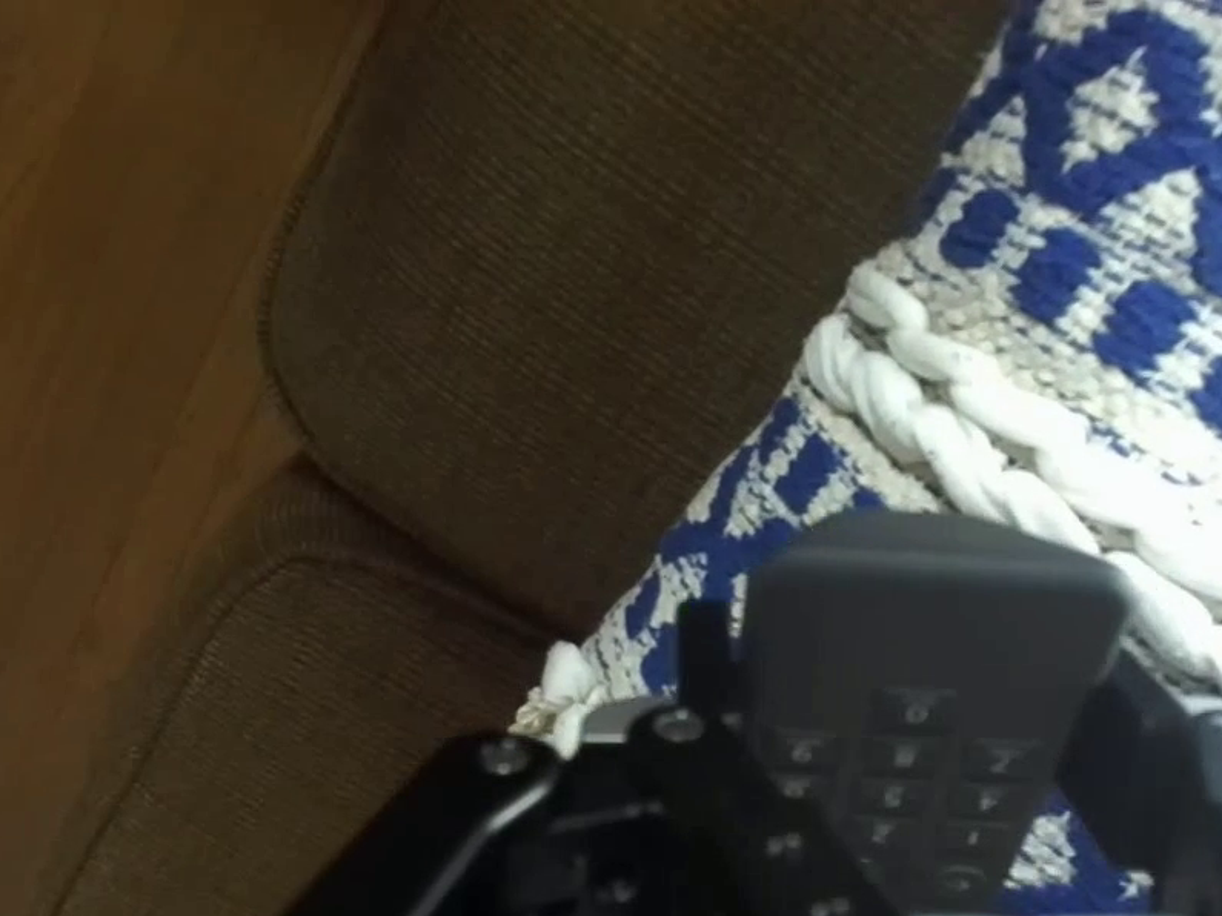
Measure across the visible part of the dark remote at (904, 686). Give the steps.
True size ≈ 4.6 cm
Edge pixels: (744, 604), (1056, 764)
Size in the image = √((1056 − 744)² + (764 − 604)²) = 351 px
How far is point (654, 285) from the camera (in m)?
0.35
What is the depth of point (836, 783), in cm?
14.7
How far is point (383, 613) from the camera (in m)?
0.42
